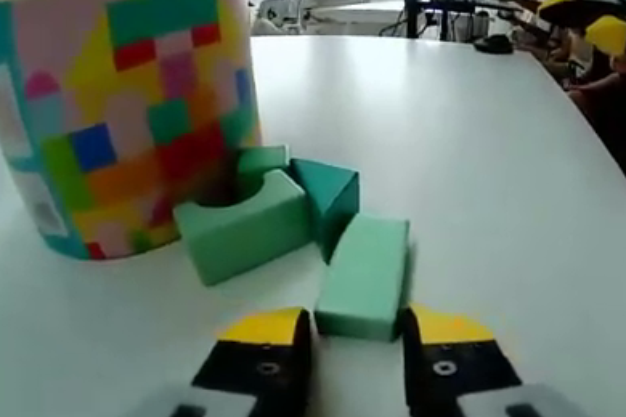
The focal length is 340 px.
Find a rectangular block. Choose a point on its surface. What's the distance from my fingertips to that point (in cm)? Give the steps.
Where the fingertips would meet: at (342, 293), depth ≈ 12.4 cm
Rectangular block: at (360, 295), depth ≈ 11.9 cm
Forward = object depth − fingertip depth = 11.9 − 12.4 = -0.5 cm
Right of the fingertips ≈ 0.7 cm
Down from the fingertips ≈ -0.1 cm
Total distance = √(forward² + right² + down²) = √((-0.5)² + 0.7² + (-0.1)²) = 0.9 cm
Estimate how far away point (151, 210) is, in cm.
14.9
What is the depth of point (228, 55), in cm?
16.7
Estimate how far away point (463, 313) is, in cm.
12.6
